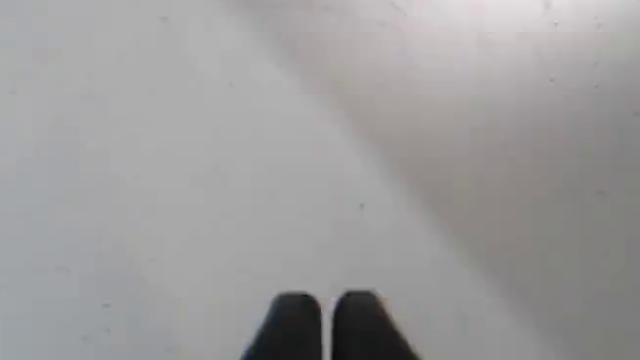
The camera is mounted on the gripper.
how far past the surface at (202, 89) is the surface at (506, 91), depth-wise
Give it in cm. 11.2
From the camera's point of view, is the surface at (564, 282) more than 29 centimetres away? Yes or no? Yes
Depth-wise, which is further back, the surface at (549, 46) or the surface at (520, 247)? surface at (549, 46)
how far between the surface at (105, 9) and the surface at (195, 148)
Give it in cm. 4.7
